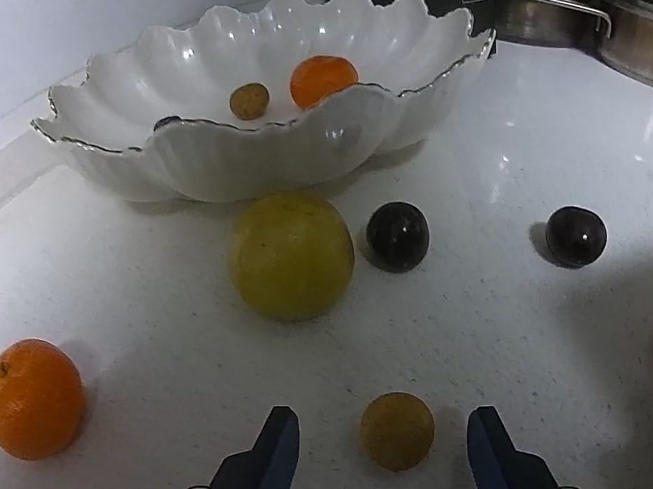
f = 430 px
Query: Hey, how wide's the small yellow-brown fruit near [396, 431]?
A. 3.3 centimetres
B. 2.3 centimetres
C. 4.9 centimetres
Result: B.
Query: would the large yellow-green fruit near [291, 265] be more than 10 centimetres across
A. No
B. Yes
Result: A.
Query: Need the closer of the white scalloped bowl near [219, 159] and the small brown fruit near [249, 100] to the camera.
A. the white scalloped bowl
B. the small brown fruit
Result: A.
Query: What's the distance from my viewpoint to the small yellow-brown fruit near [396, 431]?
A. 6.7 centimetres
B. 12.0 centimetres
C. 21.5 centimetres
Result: B.
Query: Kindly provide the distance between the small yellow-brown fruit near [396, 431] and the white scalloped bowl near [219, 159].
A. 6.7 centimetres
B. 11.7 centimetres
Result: B.
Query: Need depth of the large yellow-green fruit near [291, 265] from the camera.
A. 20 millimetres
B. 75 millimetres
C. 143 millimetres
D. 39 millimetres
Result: C.
